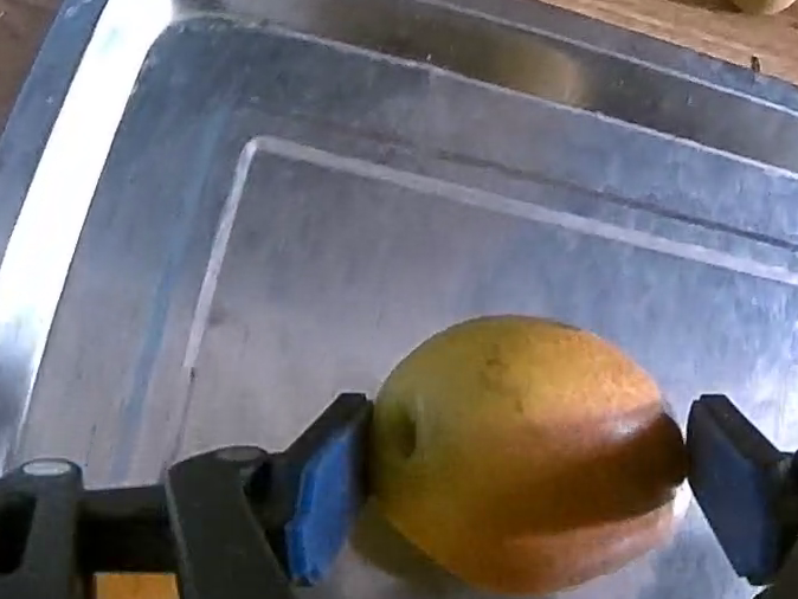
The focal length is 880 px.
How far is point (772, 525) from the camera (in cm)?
10.3
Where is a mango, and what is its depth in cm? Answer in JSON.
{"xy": [523, 453], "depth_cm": 12.6}
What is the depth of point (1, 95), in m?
0.19
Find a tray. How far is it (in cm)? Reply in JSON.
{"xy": [145, 117], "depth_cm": 19.7}
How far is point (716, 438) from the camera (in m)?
0.12
